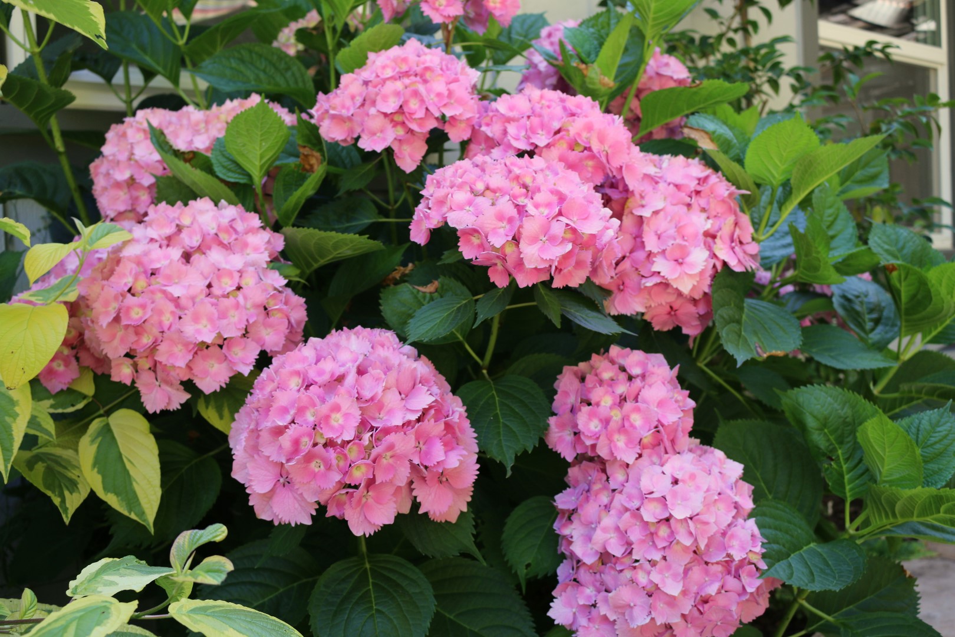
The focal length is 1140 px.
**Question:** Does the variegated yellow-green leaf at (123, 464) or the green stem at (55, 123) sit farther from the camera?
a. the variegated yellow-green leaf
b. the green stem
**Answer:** b. the green stem

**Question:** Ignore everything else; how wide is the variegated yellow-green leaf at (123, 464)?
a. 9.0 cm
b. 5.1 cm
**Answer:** b. 5.1 cm

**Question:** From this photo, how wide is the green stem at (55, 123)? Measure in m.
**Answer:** 0.007 m

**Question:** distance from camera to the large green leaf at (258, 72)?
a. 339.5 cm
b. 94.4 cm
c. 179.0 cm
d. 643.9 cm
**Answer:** b. 94.4 cm

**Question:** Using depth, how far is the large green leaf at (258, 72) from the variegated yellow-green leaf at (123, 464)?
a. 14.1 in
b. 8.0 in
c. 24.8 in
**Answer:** a. 14.1 in

